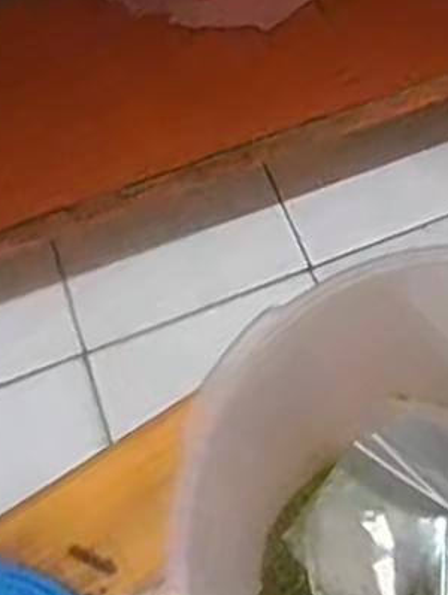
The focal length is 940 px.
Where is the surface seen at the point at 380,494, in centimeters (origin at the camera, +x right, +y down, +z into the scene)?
(9.6, 11.8, 59.6)

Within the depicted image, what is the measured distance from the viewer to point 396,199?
4.079ft

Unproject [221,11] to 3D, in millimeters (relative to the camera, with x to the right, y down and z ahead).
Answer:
(-3, -315, 1007)

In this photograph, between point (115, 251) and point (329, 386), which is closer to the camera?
point (329, 386)

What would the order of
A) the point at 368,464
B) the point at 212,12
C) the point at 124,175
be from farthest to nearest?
the point at 124,175 → the point at 212,12 → the point at 368,464

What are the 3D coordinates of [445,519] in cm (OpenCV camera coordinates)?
(13.5, 13.3, 59.5)

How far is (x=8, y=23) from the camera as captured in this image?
103.9cm

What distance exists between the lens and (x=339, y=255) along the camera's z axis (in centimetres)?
122.0

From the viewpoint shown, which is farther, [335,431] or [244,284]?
[244,284]

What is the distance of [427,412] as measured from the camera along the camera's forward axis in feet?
1.894

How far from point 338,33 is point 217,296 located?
365 mm

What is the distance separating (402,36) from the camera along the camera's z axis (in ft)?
3.394

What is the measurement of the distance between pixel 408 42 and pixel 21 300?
578 mm

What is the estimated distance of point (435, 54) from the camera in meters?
1.035

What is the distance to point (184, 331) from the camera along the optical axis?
1.194 meters

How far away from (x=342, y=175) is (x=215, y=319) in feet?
0.864

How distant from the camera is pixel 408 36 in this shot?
1033 mm

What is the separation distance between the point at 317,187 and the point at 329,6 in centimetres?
29.8

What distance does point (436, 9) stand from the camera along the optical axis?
1010 millimetres

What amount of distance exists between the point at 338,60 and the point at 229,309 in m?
0.343

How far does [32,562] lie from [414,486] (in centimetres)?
24.6

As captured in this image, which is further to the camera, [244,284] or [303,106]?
[244,284]

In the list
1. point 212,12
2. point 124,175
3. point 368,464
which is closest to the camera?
point 368,464
